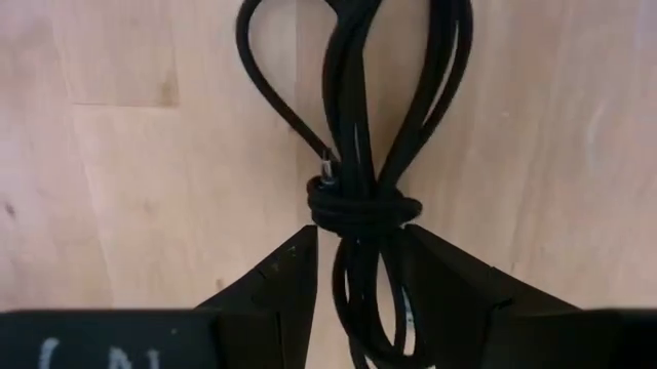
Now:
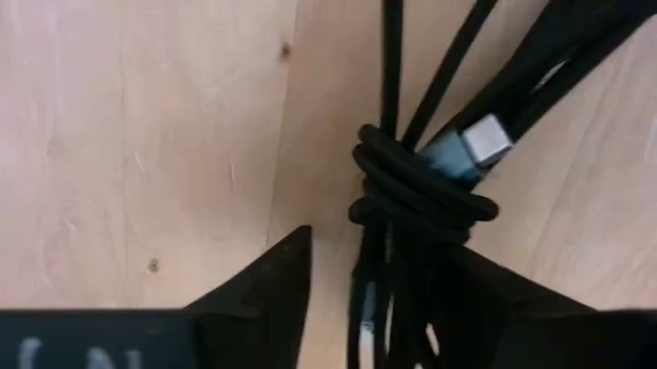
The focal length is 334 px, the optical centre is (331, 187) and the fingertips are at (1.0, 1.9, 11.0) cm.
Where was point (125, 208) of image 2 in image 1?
[197, 247]
